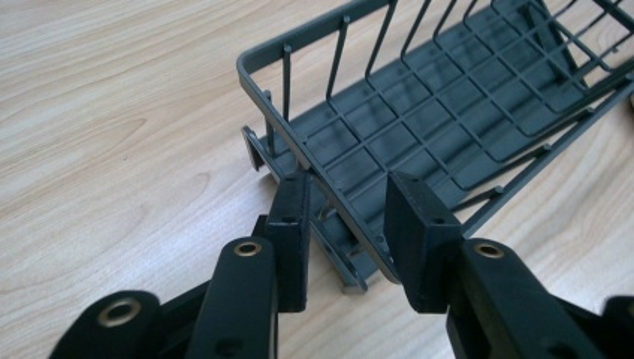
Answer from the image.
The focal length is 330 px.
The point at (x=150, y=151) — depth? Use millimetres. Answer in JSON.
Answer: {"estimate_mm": 217}
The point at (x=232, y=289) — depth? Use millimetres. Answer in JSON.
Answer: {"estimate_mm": 60}
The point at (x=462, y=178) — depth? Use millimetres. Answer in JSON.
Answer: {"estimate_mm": 207}
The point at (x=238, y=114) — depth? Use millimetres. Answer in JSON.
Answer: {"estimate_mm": 233}
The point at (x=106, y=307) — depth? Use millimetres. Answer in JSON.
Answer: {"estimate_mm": 58}
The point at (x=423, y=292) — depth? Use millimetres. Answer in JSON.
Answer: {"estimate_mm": 80}
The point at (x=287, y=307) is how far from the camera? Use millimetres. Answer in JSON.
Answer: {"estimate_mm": 81}
